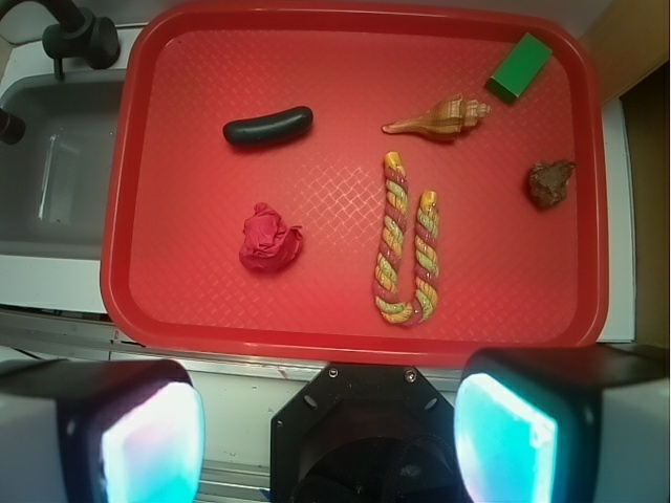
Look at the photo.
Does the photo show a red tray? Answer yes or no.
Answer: Yes.
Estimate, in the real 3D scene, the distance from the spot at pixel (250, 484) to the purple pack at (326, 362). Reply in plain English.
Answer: I don't see a purple pack.
